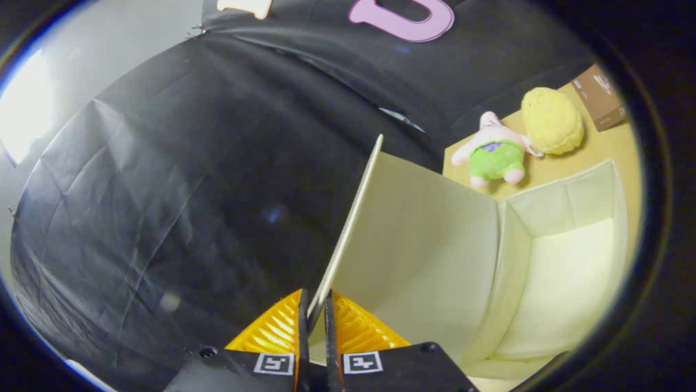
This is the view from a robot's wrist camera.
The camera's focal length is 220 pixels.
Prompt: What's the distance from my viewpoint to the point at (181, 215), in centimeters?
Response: approximately 46.4 cm

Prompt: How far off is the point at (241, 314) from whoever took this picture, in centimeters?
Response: approximately 45.9 cm

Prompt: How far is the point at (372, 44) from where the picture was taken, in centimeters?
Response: approximately 68.0 cm

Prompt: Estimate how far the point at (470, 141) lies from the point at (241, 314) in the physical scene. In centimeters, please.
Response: approximately 80.8 cm

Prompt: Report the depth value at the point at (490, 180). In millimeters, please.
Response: approximately 519 mm

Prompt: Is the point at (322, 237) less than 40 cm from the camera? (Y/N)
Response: N

